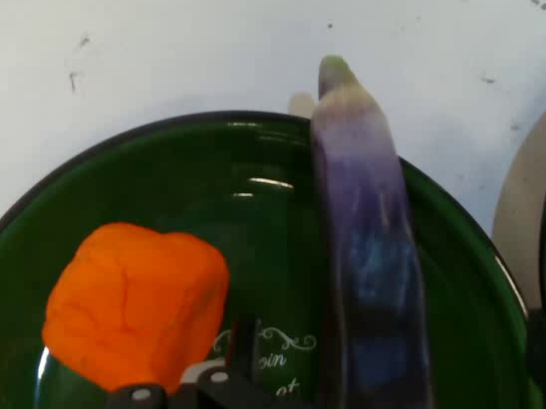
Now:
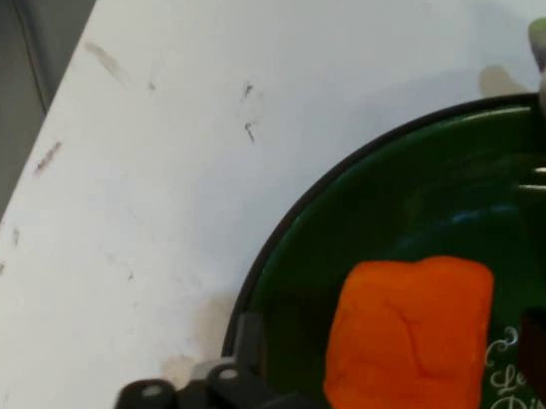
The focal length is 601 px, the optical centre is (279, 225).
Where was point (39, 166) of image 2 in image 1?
out of view
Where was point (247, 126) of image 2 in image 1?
[72, 76]
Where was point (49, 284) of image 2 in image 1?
out of view
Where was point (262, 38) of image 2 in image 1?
[114, 0]
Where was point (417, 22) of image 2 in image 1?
[257, 33]
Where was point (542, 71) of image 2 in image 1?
[319, 100]
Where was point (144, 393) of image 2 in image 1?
on the gripper
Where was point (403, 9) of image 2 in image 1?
[248, 18]
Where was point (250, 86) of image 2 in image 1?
[87, 39]
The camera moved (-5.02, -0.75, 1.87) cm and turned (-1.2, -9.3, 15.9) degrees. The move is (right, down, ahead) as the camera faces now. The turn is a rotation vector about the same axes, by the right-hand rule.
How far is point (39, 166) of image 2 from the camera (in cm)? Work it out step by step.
In image 1: out of view, so can't triangulate
Estimated depth ≈ 28.3 cm
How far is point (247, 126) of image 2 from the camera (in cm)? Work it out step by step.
In image 1: (72, 76)
Lens distortion: small
Corrected for the turn = (72, 76) rotated by (1.2, 9.3, -15.9) degrees = (142, 117)
Parallax in x = 142 - 247 = -105 px
Pixels from centre = 142 - 279 = -137 px
Depth = (focal length * move right - pixels from centre * move ahead) / parallax = (601 * (-5.02) - (-137) * 1.87) / (-105) = (-3017.02 - (-256.19)) / (-105) = -2760.83 / (-105) = 26.3 cm
